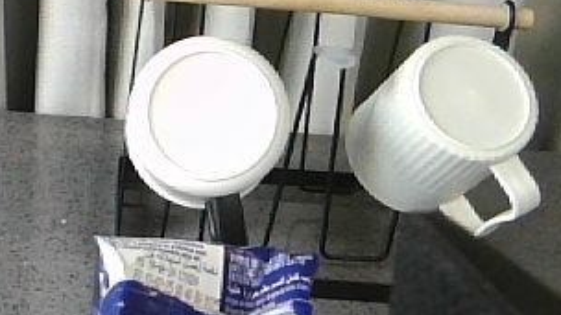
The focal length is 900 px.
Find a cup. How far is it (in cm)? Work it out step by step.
Pixel: (451, 120)
Edges: (391, 75), (526, 210)
Size in the image = √((526 − 391)² + (210 − 75)²) = 191 px
True size ≈ 10.0 cm
Depth = focal length × true size / size in the image = 900 × 10.0 / 191 = 47.1 cm
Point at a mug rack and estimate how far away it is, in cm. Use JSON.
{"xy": [220, 221], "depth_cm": 48.4}
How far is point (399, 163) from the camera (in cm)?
51.4
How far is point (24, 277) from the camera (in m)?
0.551
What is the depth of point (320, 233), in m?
0.614
